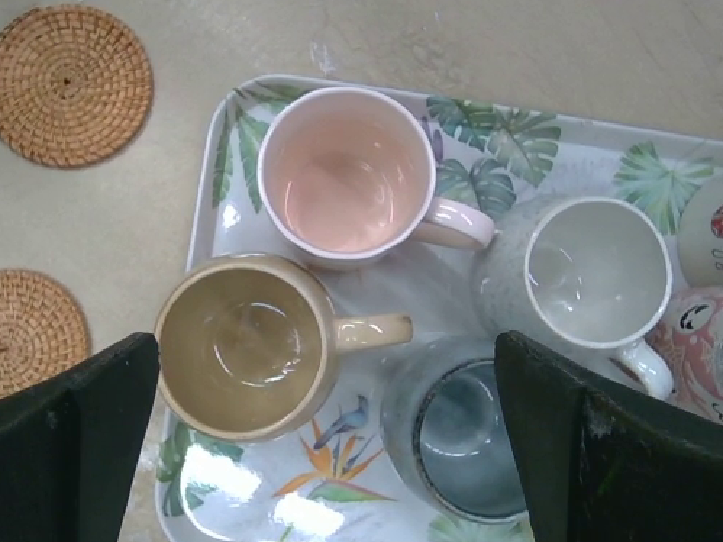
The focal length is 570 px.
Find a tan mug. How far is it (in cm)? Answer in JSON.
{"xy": [251, 332], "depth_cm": 34.8}
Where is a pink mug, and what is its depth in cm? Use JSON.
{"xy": [717, 335], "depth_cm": 27.4}
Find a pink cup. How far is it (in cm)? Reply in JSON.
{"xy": [347, 165], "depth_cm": 35.8}
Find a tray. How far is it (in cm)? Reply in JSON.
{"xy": [286, 509], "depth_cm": 35.6}
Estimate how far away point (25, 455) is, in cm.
8.5
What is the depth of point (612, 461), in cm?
8.8
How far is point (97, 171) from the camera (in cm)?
36.6
